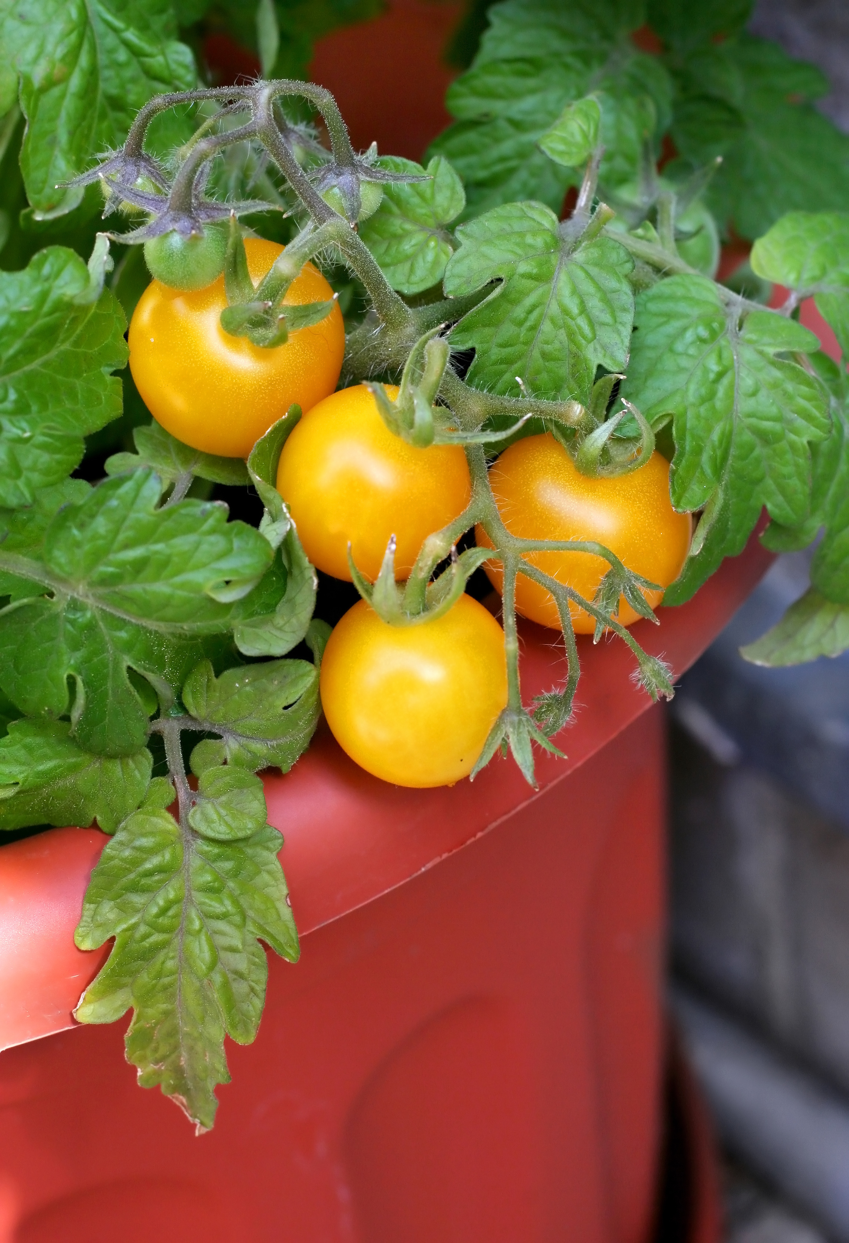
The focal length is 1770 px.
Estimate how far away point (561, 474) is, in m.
0.232
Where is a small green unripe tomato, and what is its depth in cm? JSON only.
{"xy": [188, 257], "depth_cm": 21.8}
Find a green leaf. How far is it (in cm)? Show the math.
Pixel: (184, 949)
Edges: (189, 832), (199, 1130)
Apparent span = sqrt((199 - 189)^2 + (1130 - 832)^2) = 298 px
True span ≈ 3.8 cm
Distance = focal length * true span / apparent span = 1770 * 3.8 / 298 = 22.6 cm
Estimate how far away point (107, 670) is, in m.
0.228
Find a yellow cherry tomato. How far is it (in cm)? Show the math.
Pixel: (229, 367)
Edges: (135, 379), (343, 339)
Apparent span = sqrt((343 - 135)^2 + (379 - 339)^2) = 212 px
True span ≈ 2.7 cm
Distance = focal length * true span / apparent span = 1770 * 2.7 / 212 = 22.5 cm
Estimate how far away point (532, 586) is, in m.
0.235
